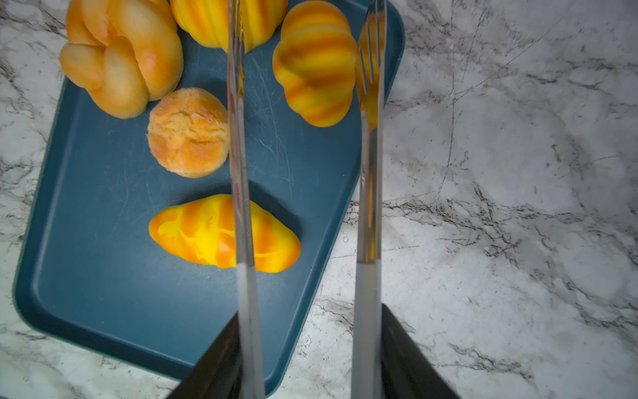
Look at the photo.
Suppose a grasp at the current spot misses the round bun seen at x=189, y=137. Seen from the camera, which side of the empty grasp is the round bun on, right or left?
Left
Taking x to grow rightward, would the offset dx = x_object - x_centre for the round bun be positive or negative?
Negative
Facing the lens head-on, would the ridged golden croissant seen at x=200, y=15 be off to your right or left?
Right
Sweeping sideways from the photo's centre, which direction gets you to the edge without ever passing the ridged golden croissant, left or right?
Right
